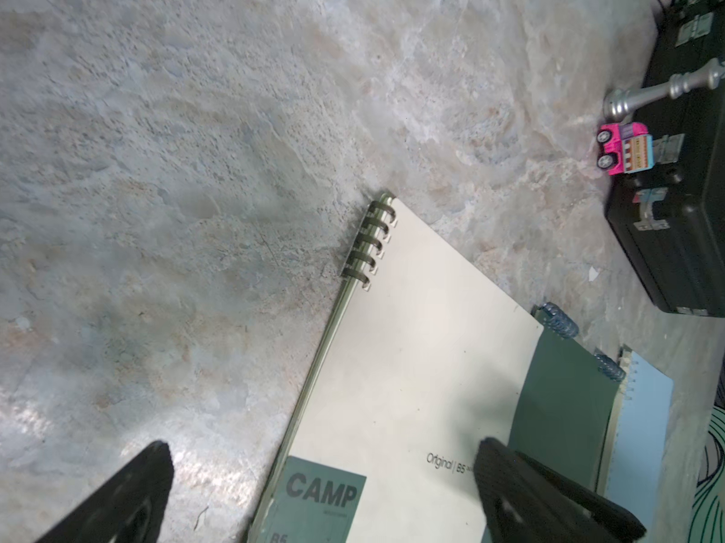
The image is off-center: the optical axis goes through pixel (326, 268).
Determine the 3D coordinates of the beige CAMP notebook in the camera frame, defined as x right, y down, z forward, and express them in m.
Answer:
(0.068, 0.046, 0.201)
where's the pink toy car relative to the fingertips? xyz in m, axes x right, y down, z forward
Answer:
(0.286, -0.172, 0.192)
